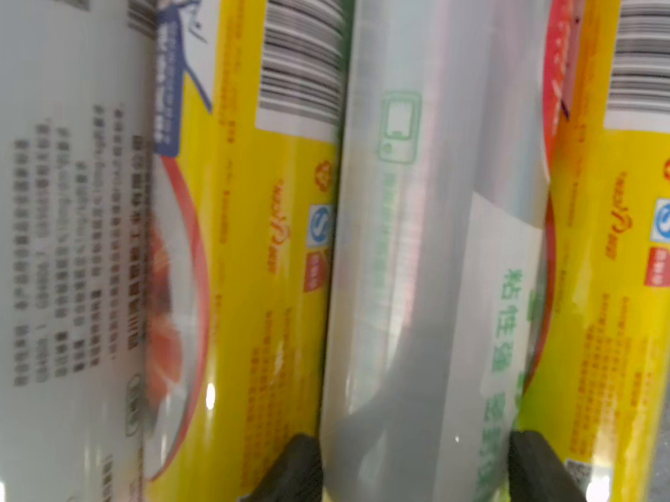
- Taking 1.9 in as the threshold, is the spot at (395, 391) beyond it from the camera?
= yes
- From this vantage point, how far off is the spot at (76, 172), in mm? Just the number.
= 86
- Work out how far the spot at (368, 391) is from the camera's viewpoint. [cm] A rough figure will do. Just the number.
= 9
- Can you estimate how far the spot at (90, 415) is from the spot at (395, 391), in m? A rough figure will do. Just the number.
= 0.06
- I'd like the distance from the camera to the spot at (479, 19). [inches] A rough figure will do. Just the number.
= 3
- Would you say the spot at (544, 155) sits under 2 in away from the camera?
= no
